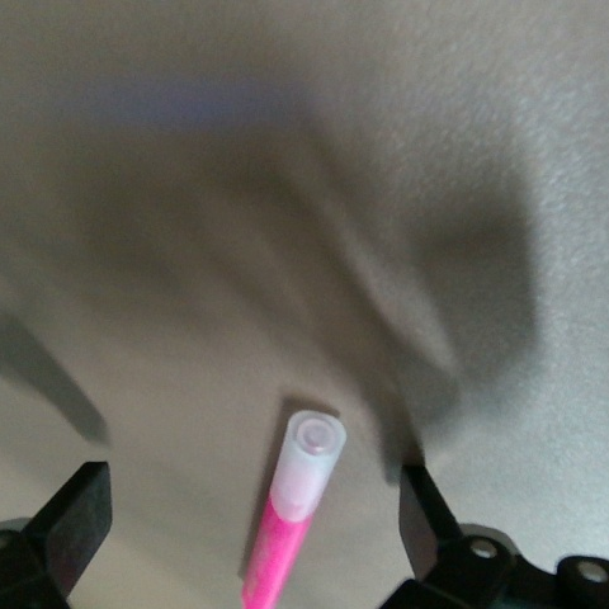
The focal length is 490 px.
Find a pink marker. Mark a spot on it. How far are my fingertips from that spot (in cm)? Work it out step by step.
Where the fingertips would meet: pixel (255, 495), depth ≈ 16.4 cm
Pink marker: pixel (315, 434), depth ≈ 12.7 cm
Forward = object depth − fingertip depth = 12.7 − 16.4 = -3.7 cm
Right of the fingertips ≈ 1.8 cm
Down from the fingertips ≈ -3.0 cm
Distance = √(forward² + right² + down²) = √((-3.7)² + 1.8² + (-3.0)²) = 5.1 cm
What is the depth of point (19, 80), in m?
0.081
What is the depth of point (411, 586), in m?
0.086
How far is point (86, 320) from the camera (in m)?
0.117
